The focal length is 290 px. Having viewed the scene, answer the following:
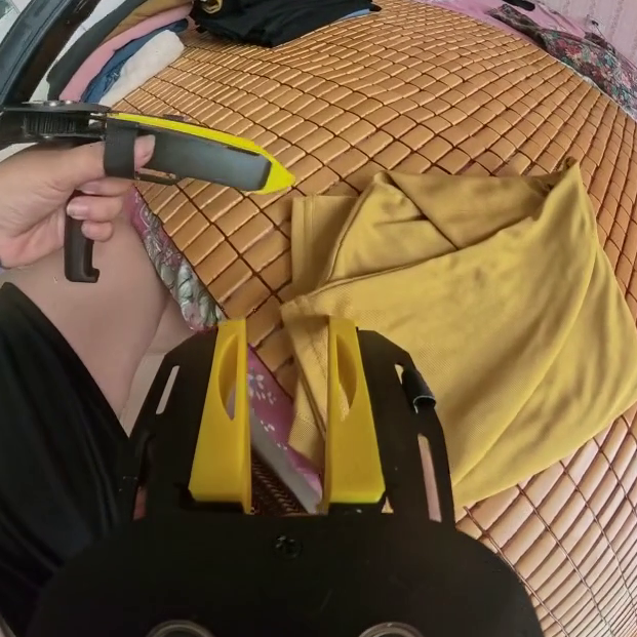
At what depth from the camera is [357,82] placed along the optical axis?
0.269m

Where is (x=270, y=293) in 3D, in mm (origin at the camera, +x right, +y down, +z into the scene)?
(-33, -17, 195)

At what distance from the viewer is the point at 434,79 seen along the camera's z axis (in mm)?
266

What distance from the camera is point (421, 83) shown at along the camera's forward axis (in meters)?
0.263

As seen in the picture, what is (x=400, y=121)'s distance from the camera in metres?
0.235

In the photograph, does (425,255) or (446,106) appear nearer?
(425,255)

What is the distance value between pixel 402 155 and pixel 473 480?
245 mm

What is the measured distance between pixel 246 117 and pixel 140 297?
22.5 centimetres

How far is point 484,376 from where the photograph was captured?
0.164 meters

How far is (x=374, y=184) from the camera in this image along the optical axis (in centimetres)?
21.0

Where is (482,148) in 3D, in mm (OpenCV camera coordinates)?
(157, -155, 220)

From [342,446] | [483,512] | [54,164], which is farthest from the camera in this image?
[483,512]

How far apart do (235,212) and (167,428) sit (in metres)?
0.193

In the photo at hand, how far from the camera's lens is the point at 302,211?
21.0cm

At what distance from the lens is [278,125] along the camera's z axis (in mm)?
252

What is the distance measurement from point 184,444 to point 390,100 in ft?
1.115

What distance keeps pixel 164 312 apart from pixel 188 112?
0.261 meters

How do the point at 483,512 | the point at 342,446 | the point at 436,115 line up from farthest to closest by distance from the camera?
the point at 436,115, the point at 483,512, the point at 342,446

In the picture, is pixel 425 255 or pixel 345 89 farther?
pixel 345 89

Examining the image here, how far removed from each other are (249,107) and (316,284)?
0.801ft

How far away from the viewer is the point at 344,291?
17.4cm

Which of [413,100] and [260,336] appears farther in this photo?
[413,100]

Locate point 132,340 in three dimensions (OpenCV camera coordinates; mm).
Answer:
(-178, 21, 241)
